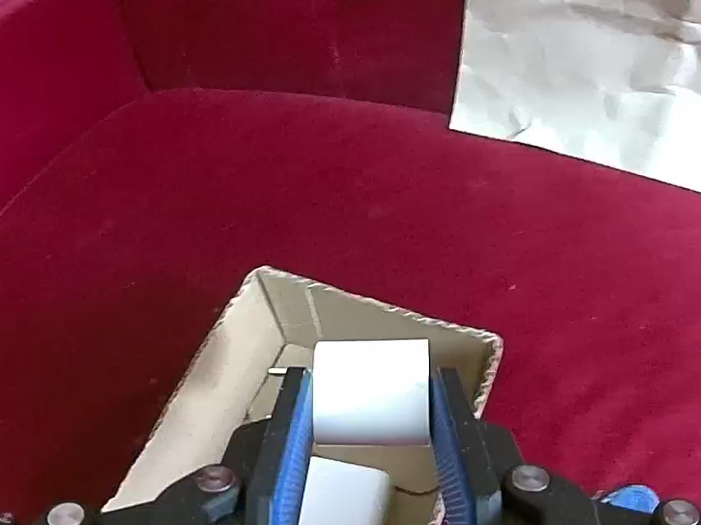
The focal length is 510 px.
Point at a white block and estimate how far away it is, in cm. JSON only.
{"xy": [371, 402], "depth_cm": 11.8}
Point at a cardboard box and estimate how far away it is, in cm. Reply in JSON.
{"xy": [210, 406], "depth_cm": 22.1}
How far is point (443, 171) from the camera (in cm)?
37.1
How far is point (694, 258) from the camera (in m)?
0.29
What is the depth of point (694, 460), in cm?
21.4
